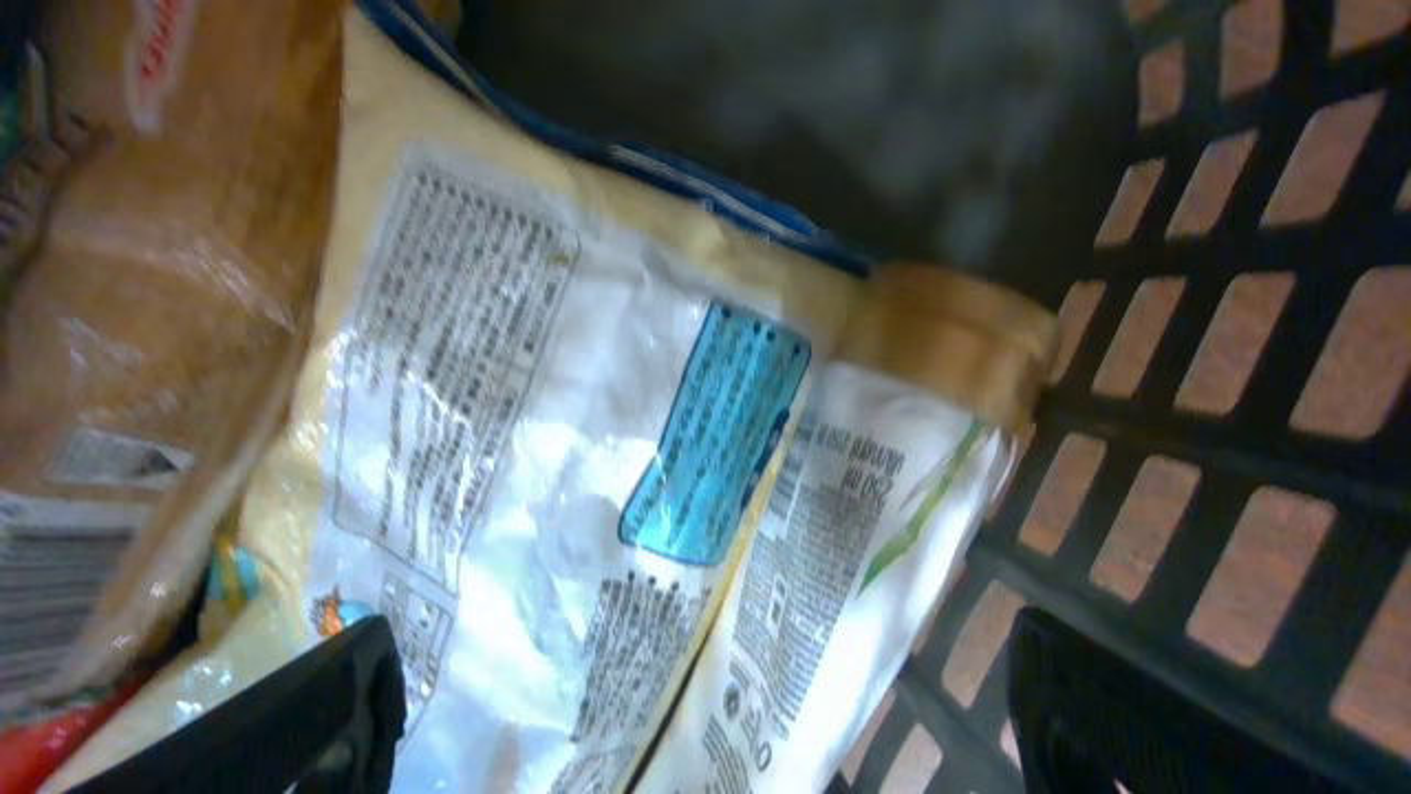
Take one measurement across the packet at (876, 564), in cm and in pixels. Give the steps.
Physical span ~ 4.3 cm
Edges: (765, 515), (940, 593)
Span in pixels = sqrt((940 - 765)**2 + (593 - 515)**2) = 192 px
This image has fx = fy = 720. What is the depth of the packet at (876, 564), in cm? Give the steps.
Depth = focal length * physical span / span in pixels = 720 * 4.3 / 192 = 16.1 cm
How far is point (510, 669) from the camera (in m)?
0.159
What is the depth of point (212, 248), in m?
0.135
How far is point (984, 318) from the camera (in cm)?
15.4
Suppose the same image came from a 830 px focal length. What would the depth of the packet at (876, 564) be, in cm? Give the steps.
Depth = focal length * physical span / span in pixels = 830 * 4.3 / 192 = 18.6 cm
